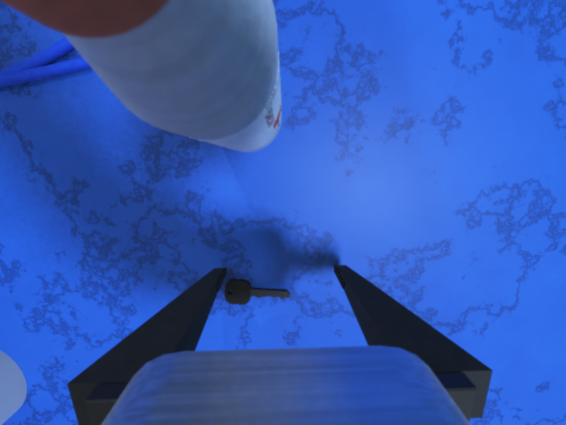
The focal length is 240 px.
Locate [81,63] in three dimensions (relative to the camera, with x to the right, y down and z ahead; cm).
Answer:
(-12.5, -9.3, 14.6)

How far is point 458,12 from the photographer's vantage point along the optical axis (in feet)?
0.474

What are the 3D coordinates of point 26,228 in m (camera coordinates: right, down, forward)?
(-0.190, 0.012, 0.175)

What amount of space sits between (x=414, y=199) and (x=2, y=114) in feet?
0.946

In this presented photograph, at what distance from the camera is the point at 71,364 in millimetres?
199

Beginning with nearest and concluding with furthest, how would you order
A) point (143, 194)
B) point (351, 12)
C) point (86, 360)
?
point (351, 12) → point (143, 194) → point (86, 360)

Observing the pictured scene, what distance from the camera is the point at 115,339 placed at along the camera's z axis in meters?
0.193

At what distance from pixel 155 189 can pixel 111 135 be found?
45 mm

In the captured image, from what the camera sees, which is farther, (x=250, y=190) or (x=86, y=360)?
(x=86, y=360)

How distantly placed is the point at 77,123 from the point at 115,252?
9.3 centimetres

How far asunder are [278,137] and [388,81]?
3.12 inches

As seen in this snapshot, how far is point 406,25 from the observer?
0.146 m

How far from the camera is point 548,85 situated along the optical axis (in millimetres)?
152

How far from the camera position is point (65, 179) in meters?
0.167

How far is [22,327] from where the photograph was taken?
192 mm

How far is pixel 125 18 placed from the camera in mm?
29

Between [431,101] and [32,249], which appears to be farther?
[32,249]
